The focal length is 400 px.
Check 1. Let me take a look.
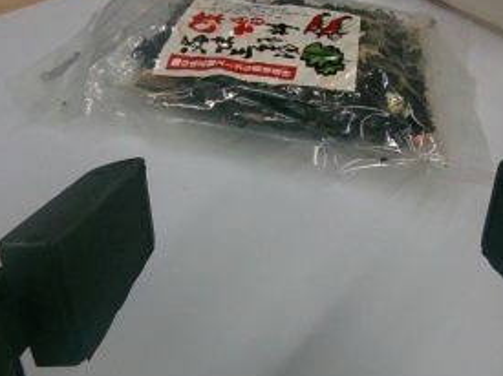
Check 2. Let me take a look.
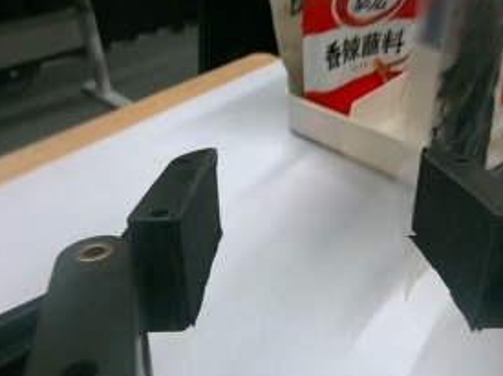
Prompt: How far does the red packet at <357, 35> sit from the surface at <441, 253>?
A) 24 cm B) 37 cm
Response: B) 37 cm

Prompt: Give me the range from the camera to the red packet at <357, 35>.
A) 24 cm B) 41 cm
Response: B) 41 cm

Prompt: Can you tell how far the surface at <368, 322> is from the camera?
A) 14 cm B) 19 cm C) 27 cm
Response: C) 27 cm

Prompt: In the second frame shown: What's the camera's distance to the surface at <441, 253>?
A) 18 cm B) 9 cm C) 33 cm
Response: B) 9 cm

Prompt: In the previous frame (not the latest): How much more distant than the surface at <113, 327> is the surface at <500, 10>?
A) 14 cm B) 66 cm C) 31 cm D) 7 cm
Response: A) 14 cm

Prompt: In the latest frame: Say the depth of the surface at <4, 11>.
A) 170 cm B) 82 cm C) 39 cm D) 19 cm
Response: A) 170 cm

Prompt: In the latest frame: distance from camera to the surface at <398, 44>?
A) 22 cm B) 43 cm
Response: B) 43 cm

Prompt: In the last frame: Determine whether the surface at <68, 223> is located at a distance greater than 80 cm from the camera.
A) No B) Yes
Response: A) No

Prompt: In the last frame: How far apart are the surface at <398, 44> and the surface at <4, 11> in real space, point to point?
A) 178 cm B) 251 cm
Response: A) 178 cm

